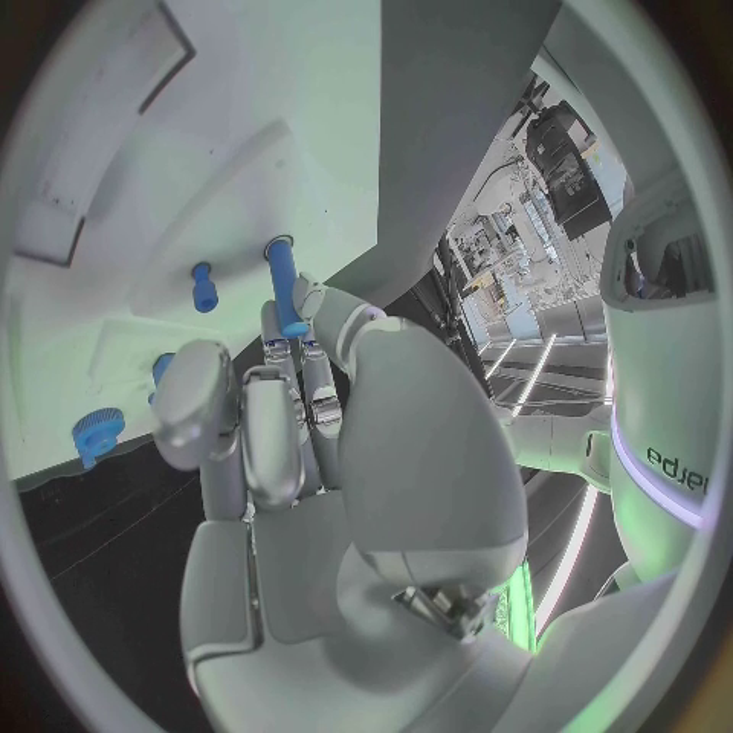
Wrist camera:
(1) What's the range from the camera to the shorter blue peg located at (202, 284)?
Solution: 8.5 cm
(2) What's the range from the camera to the spot at (492, 278)?
Solution: 307.8 cm
(3) What's the range from the camera to the spot at (194, 269)?
Solution: 8.8 cm
(4) What's the range from the camera to the spot at (254, 269)?
Solution: 12.6 cm
(5) What's the range from the camera to the spot at (287, 243)?
Solution: 11.9 cm
